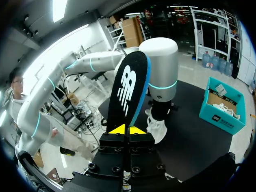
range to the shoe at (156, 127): 0.42 m.
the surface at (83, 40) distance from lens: 3.41 m.
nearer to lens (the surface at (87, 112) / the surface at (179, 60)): The surface at (87, 112).
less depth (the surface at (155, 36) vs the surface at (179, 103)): The surface at (179, 103).
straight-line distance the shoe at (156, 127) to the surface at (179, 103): 0.30 m.
